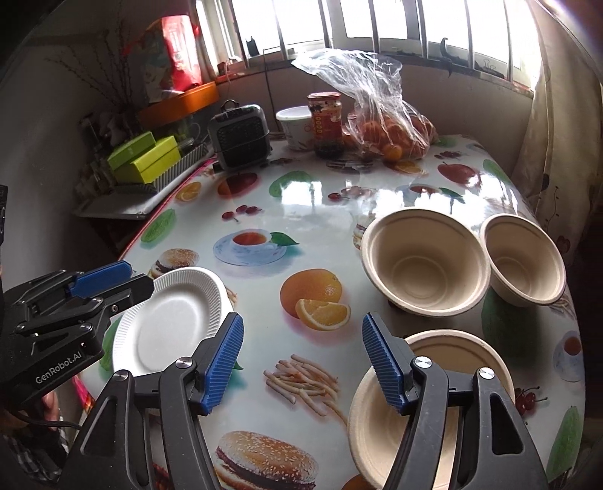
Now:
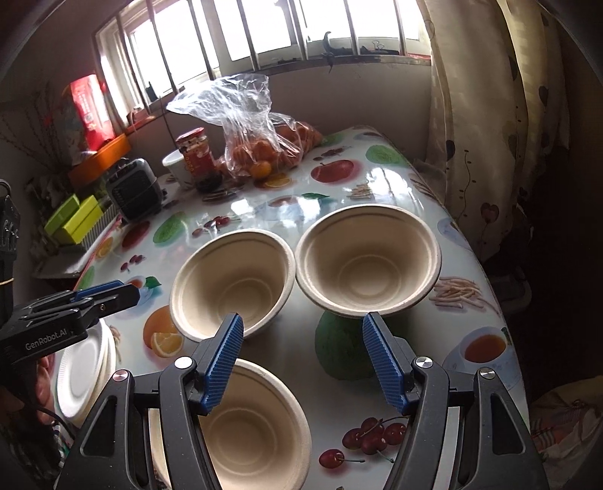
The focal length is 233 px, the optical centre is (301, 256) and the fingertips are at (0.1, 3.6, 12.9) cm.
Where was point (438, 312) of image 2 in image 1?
[551, 313]
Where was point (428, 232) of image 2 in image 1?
[558, 253]
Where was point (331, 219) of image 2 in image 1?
[495, 221]
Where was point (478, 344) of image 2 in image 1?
[569, 342]
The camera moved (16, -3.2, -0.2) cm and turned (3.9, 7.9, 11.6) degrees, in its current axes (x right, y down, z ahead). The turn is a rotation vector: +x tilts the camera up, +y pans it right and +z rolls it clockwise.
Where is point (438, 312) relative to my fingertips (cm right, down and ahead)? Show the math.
In image 1: (551, 313)
Lens distortion: too large to triangulate
Depth by eye ≈ 18.6 cm
Right of the camera ≈ 12.9 cm
Down from the camera ≈ 5.2 cm
From the fingertips = (right, down, depth) - fingertips = (12.9, 5.2, 18.6) - (0.1, 3.6, 12.9) = (12.8, 1.6, 5.7) cm
Between the fingers? no
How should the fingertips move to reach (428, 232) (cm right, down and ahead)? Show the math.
In image 1: (558, 253)
Lens distortion: too large to triangulate
Depth by eye ≈ 19.0 cm
Right of the camera ≈ 11.7 cm
Down from the camera ≈ -2.2 cm
From the fingertips = (right, down, depth) - fingertips = (11.7, -2.2, 19.0) - (0.1, 3.6, 12.9) = (11.6, -5.8, 6.1) cm
Between the fingers? no
